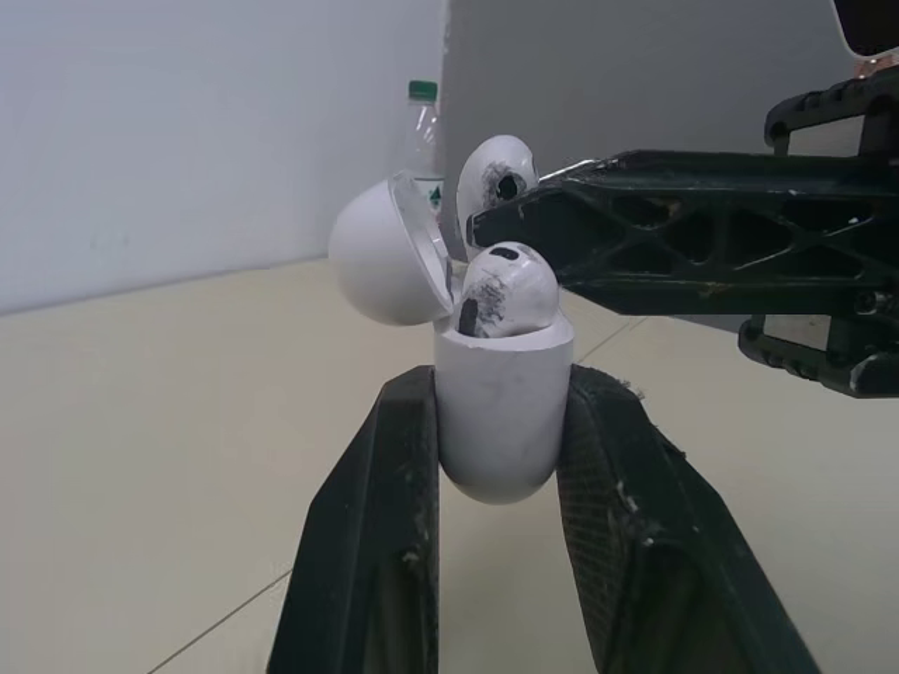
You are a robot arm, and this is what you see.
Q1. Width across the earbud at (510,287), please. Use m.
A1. About 0.013 m across.

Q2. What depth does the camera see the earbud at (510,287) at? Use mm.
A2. Maybe 74 mm.

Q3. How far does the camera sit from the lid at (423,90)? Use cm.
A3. I'd say 61.2 cm.

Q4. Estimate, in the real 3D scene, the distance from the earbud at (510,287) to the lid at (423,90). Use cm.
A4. Around 60.3 cm.

